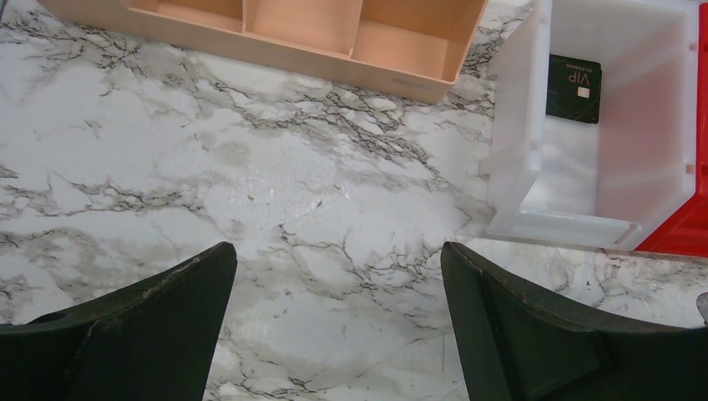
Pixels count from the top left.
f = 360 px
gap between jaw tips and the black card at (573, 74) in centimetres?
~29.8 cm

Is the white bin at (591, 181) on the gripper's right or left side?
Right

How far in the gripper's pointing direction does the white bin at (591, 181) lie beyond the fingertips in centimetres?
~13.6 cm

